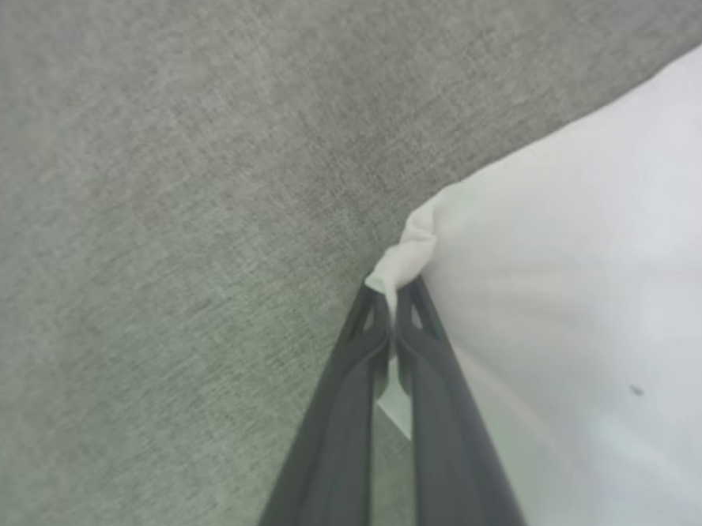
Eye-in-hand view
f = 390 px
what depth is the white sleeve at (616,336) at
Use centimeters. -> 8.7 cm.
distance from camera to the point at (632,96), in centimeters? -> 8.1 cm.
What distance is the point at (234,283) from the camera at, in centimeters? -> 10.5 cm.
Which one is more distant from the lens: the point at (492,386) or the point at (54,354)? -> The point at (54,354).
